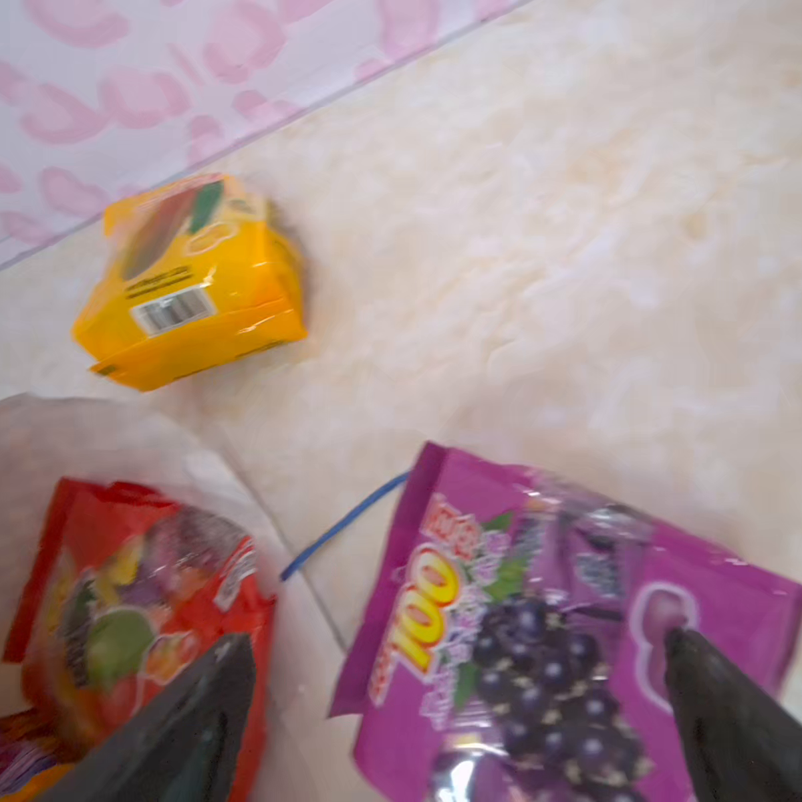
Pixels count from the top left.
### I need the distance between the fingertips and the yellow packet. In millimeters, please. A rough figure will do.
274

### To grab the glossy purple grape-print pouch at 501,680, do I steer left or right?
right

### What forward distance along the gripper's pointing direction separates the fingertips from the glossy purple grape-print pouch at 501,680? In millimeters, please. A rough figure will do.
48

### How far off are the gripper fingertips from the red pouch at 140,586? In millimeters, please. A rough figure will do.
240

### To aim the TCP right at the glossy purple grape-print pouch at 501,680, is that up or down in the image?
down

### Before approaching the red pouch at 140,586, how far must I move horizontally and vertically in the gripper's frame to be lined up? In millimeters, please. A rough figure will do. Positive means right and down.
-174, 112

